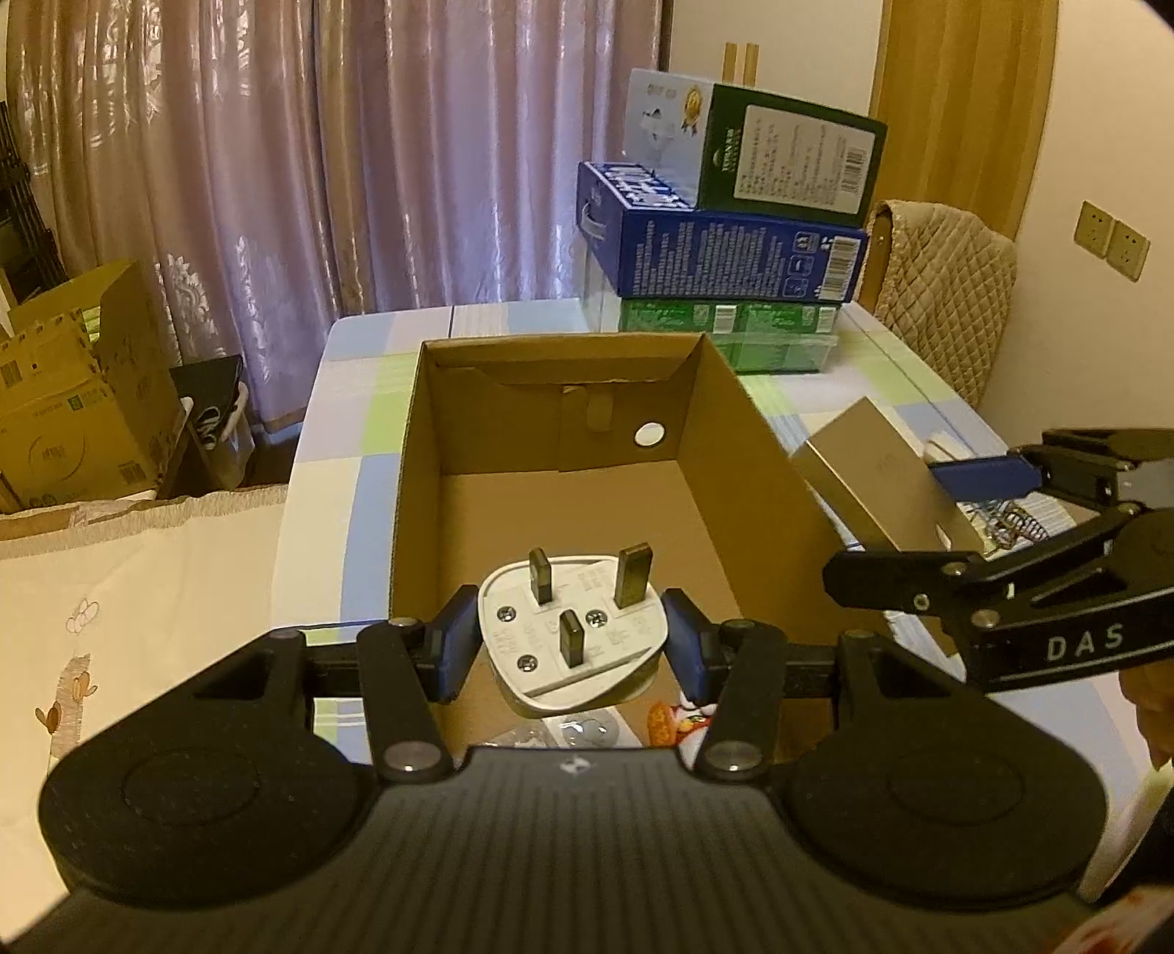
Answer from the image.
- the blue carton at column 719, row 249 z-depth: 48.5 cm
- proximity winner the tabletop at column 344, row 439 vs the open cardboard box: The open cardboard box
- breadth of the white three-pin plug: 4.7 cm
- the gold panel vs the white three-pin plug closest: The white three-pin plug
- estimated depth of the green carton at column 787, row 158: 43.1 cm
